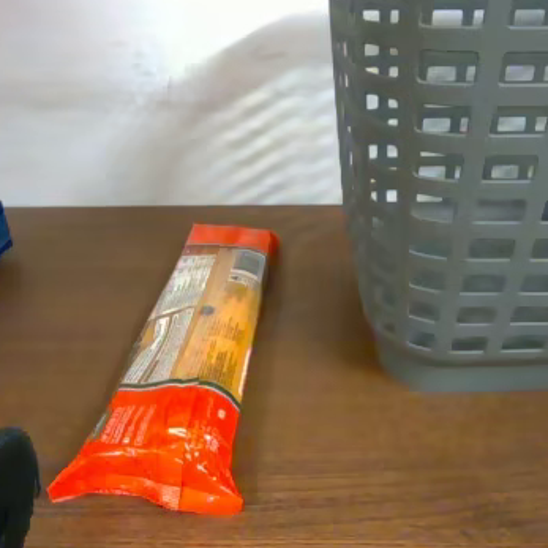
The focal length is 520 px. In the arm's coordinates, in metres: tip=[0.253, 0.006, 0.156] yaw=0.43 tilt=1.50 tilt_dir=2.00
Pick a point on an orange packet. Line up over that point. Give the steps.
Orange packet: at (155, 452)
Where the gripper would land: below the image
Gap right in the image: about -0.078 m
Gap up in the image: about 0.116 m
Image right, in the arm's axes = (cos(yaw), sin(yaw)) = (cos(0.43), sin(0.43)) = (0.909, 0.417)
Image up, in the arm's axes = (-sin(yaw), cos(yaw)) = (-0.417, 0.909)
Move = gap right * image right + gap up * image up = -0.078 * (0.909, 0.417) + 0.116 * (-0.417, 0.909) = (-0.119, 0.073) m
New position = tip + move = (0.253, 0.006) + (-0.119, 0.073) = (0.134, 0.079) m
Distance to move = sqrt((-0.119)^2 + 0.073^2) = 0.140 m
Lined up already (within 0.02 m)? 0.140 >= 0.02, so no
